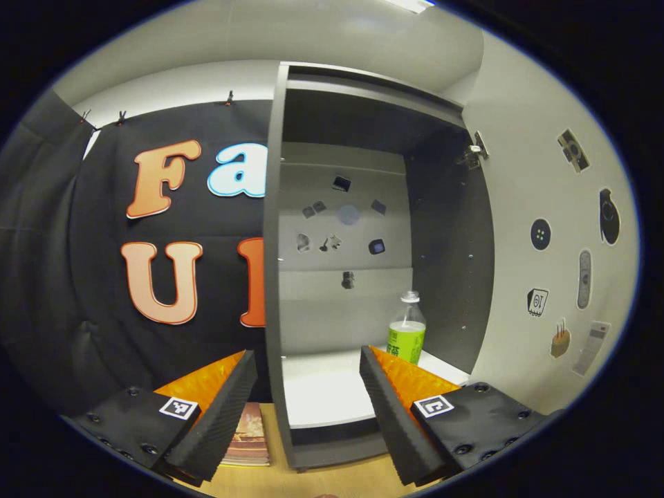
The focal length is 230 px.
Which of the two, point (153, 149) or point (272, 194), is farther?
point (153, 149)

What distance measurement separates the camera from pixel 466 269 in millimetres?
389

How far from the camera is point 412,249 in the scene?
59.0cm

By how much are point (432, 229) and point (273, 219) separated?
0.426m

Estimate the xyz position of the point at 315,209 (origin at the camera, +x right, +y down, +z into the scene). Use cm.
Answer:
(-4.0, -10.7, 52.5)

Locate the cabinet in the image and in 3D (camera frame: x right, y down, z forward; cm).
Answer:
(349, 208), at (4.6, -11.6, 54.9)

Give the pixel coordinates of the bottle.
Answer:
(407, 328)

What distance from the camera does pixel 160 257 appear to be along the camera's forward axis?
50.6 centimetres

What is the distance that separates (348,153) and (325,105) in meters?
0.236

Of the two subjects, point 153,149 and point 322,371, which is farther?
point 153,149

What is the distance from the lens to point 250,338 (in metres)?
0.593

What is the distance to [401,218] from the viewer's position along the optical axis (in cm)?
58.8

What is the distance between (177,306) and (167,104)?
0.968 metres

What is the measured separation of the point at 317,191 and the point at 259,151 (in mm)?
299

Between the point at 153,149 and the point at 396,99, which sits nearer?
the point at 396,99

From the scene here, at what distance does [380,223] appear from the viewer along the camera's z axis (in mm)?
571

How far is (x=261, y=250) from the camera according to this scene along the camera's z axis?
573mm

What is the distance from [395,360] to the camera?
0.122m

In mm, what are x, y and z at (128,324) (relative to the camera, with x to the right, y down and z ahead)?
(-707, 308, 483)
